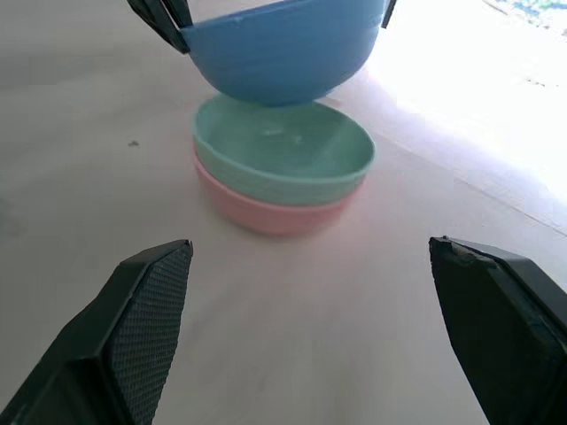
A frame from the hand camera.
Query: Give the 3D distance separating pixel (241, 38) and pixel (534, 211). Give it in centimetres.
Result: 35.3 centimetres
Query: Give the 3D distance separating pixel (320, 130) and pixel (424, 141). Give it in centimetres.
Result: 18.7 centimetres
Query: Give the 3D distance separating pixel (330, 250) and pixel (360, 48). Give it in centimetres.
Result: 13.8 centimetres
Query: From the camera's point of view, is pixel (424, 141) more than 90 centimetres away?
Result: no
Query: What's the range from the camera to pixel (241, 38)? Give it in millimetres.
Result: 188 millimetres
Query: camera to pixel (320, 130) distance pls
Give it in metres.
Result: 0.301 metres
